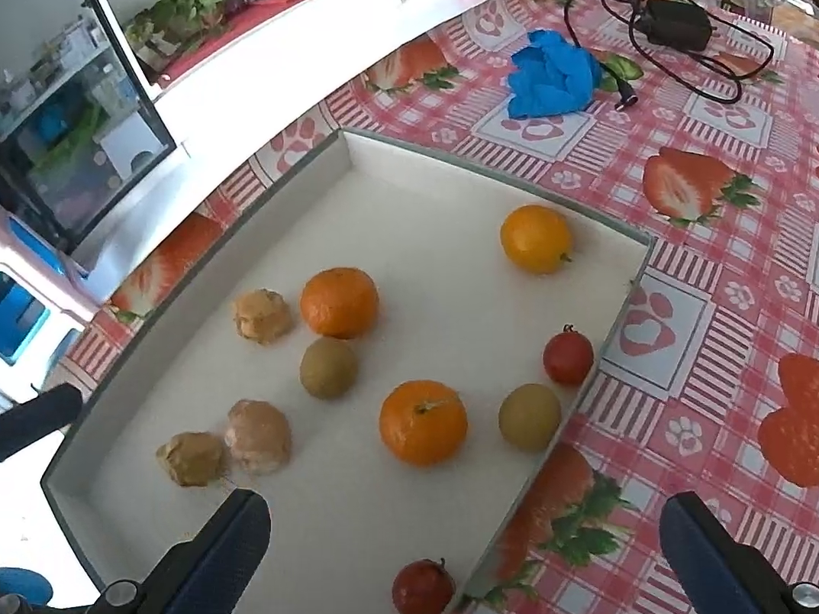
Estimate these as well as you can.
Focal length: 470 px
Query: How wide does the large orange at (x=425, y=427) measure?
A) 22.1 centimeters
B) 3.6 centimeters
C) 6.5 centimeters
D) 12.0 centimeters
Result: B)
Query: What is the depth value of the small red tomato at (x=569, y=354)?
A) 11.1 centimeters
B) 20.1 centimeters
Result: B)
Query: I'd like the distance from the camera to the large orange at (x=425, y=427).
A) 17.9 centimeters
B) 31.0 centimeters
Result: A)
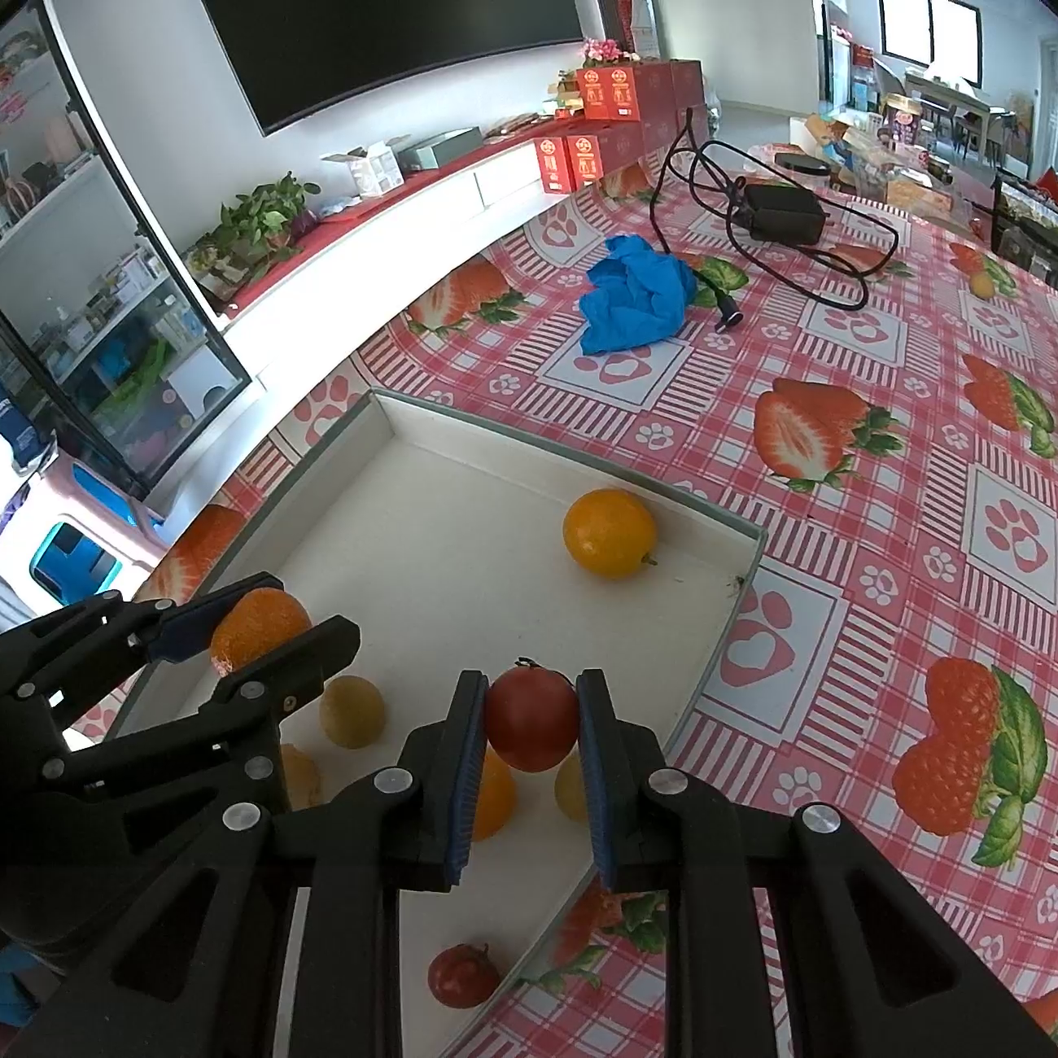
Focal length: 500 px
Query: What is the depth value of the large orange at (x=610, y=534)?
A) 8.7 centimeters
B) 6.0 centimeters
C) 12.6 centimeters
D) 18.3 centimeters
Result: D)
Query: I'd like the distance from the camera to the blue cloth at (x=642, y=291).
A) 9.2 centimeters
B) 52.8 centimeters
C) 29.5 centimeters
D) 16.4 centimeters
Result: C)
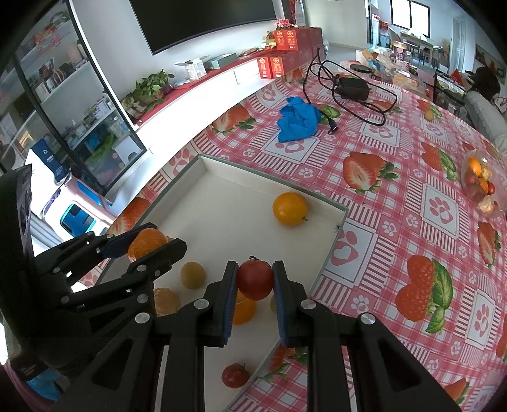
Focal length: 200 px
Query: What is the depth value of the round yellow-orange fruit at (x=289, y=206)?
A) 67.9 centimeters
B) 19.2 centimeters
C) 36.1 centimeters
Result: B)
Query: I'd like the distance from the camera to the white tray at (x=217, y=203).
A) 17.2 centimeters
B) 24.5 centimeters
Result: B)
